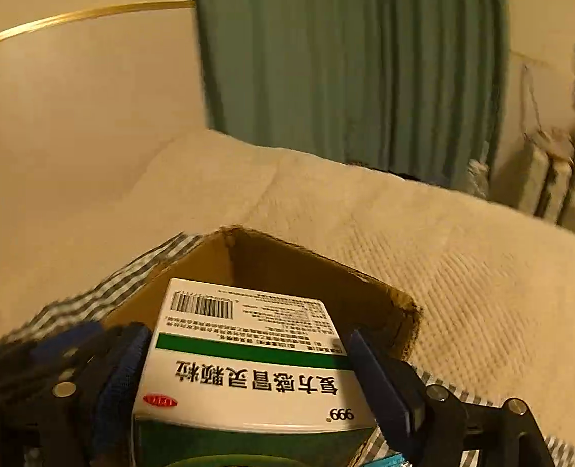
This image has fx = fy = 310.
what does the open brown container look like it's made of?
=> It looks like it's made of cardboard.
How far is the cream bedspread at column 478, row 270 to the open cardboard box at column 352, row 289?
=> 0.241 m
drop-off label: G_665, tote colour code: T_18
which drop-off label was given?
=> The drop-off label is G_665.
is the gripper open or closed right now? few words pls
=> open, jaws apart
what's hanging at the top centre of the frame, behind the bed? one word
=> Curtain
